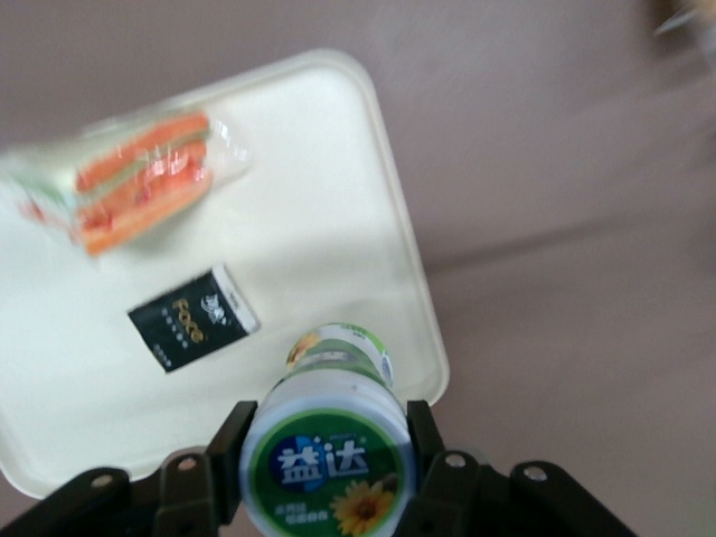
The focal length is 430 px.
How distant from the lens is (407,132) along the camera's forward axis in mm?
297

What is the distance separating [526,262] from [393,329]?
11.0 cm

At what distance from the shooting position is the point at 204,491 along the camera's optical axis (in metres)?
0.10

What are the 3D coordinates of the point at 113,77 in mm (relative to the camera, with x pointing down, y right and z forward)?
(-132, -172, 294)

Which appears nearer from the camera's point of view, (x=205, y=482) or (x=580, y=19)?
(x=205, y=482)

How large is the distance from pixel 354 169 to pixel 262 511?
22.6 centimetres

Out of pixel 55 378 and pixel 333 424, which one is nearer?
pixel 333 424

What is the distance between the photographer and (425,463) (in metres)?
0.11

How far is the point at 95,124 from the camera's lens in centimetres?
30.2

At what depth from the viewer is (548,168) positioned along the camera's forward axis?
300mm

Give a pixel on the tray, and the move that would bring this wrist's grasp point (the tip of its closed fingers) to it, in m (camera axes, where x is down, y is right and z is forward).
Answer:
(336, 168), offset (-0.124, -0.009, 0.147)

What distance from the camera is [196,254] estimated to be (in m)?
0.32

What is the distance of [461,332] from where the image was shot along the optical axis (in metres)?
0.33

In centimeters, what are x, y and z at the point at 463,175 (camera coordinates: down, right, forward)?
(-6.6, 7.1, 30.3)

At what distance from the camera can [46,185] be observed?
20.6cm

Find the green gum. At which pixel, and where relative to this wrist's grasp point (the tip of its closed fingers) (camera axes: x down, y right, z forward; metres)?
(328,449), offset (-0.001, 0.000, -0.030)

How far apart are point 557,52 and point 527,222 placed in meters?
0.11

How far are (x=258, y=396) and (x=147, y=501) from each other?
256 millimetres
